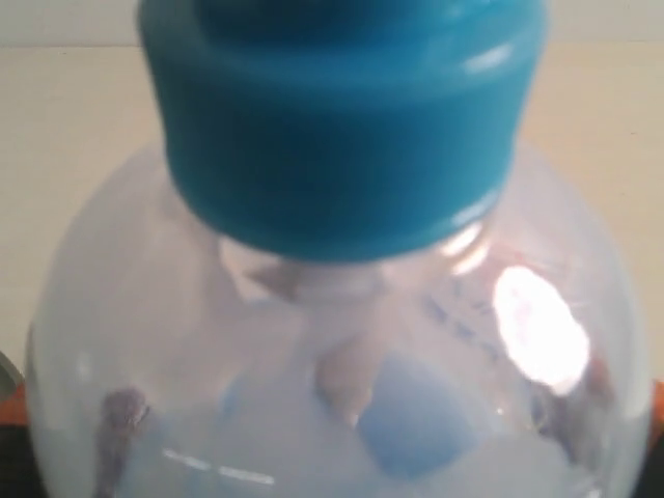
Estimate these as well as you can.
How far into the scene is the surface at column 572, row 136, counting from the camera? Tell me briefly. About 374mm.
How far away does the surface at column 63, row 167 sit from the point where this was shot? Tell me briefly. Maybe 339mm.
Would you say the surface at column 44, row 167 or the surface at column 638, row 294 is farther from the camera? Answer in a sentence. It's the surface at column 44, row 167.
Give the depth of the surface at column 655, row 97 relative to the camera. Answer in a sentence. It's about 411mm away.
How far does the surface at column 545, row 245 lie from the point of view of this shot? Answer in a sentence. The surface at column 545, row 245 sits about 303mm away.
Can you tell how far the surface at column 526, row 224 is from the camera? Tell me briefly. Roughly 315mm from the viewpoint.
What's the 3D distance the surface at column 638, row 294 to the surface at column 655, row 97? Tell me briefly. Around 213mm.
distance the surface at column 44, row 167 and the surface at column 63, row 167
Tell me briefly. Close to 13mm.
